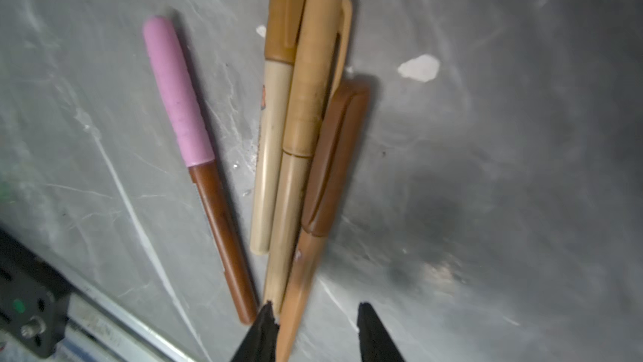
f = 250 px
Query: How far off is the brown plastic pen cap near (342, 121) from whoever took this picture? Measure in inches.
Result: The brown plastic pen cap near (342, 121) sits about 3.5 in away.
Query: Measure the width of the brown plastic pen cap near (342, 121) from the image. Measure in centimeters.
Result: Somewhere near 1.3 cm.
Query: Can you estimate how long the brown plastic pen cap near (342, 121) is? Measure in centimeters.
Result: 5.7 cm.
